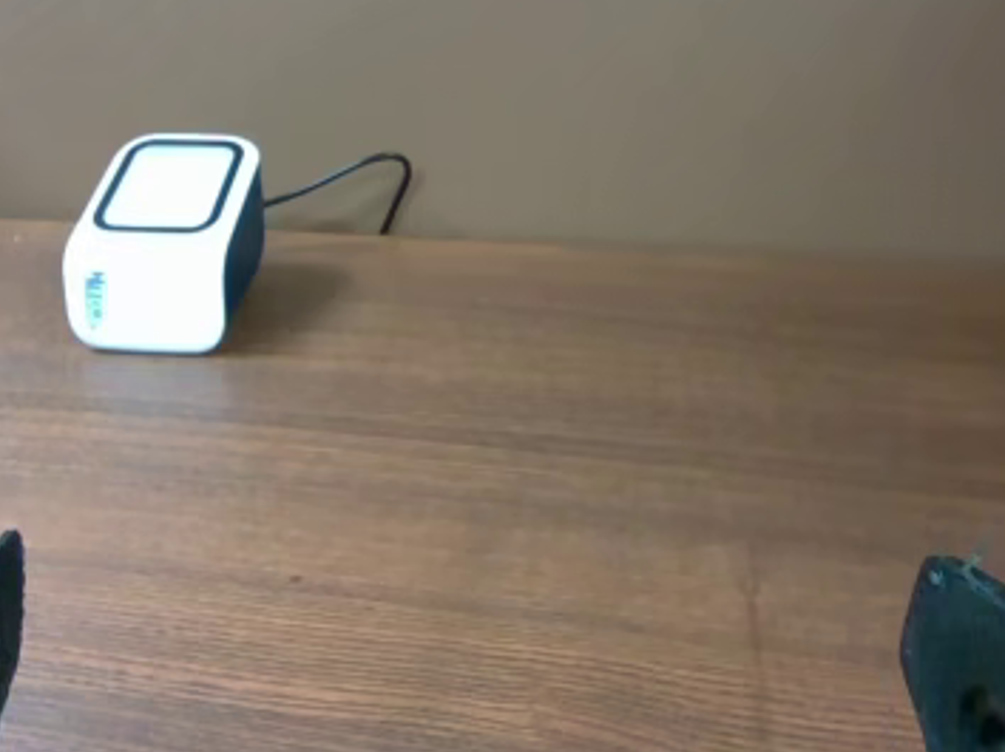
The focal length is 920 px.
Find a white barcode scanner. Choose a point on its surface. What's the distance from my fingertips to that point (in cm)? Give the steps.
Where the fingertips would meet: pixel (461, 598), depth ≈ 9.5 cm
White barcode scanner: pixel (166, 245), depth ≈ 48.6 cm
Ahead = object depth − fingertip depth = 48.6 − 9.5 = 39.1 cm
Right of the fingertips ≈ -15.6 cm
Down from the fingertips ≈ -4.3 cm
Straight-line distance = √(ahead² + right² + down²) = √(39.1² + (-15.6)² + (-4.3)²) = 42.3 cm
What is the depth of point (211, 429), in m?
0.438
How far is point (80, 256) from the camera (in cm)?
48.7
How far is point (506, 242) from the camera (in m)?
0.631
